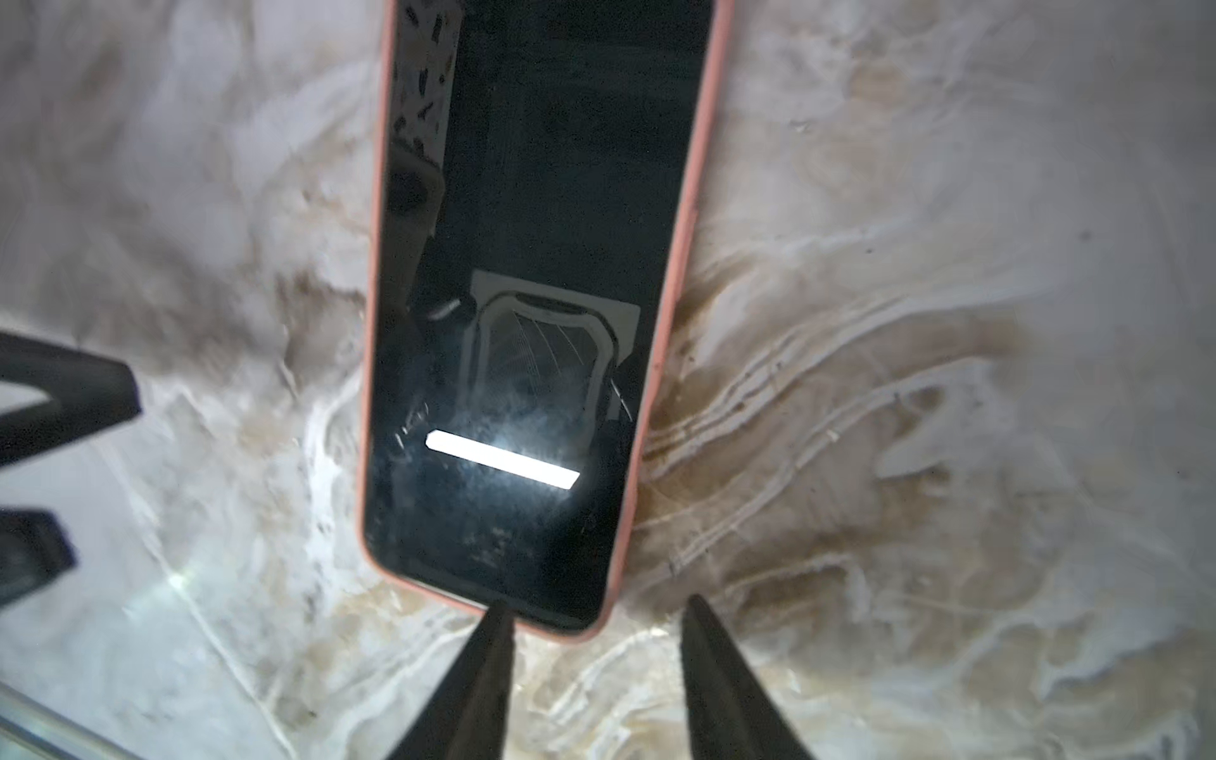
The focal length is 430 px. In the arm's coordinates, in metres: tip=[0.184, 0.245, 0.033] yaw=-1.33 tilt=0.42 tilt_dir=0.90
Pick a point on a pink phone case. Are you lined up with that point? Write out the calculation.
Pink phone case: pixel (627, 513)
Going straight down, the gripper lands at: (608, 587)
Gap right in the picture ≈ 0.004 m
Gap up in the picture ≈ 0.017 m
Picture right, in the arm's axes = (cos(yaw), sin(yaw)) = (cos(-1.33), sin(-1.33)) = (0.238, -0.971)
Picture up, in the arm's axes = (-sin(yaw), cos(yaw)) = (0.971, 0.238)
Move = gap right × picture right + gap up × picture up = 0.004 × (0.238, -0.971) + 0.017 × (0.971, 0.238) = (0.017, 0.000) m
Goal = tip + move = (0.184, 0.245) + (0.017, 0.000) = (0.201, 0.245) m
Distance to move = √(0.017² + 0.000²) = 0.017 m
Lined up (within 0.02 m)? 0.017 < 0.02, so yes
